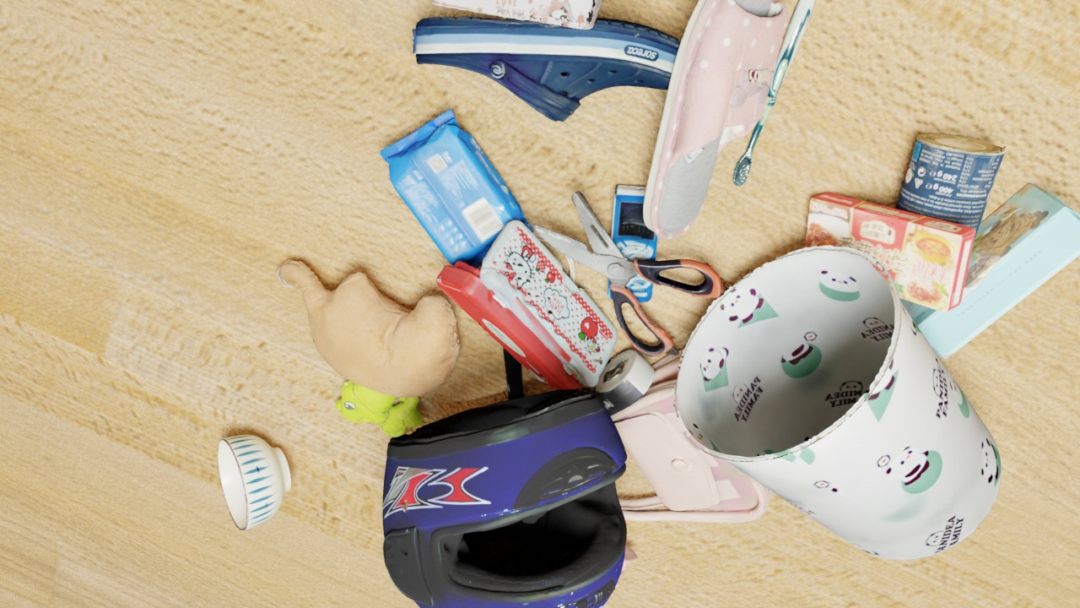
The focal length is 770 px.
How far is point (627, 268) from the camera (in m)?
0.798
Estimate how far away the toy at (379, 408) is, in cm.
93.6
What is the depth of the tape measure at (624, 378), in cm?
85.5
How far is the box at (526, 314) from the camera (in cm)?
82.2
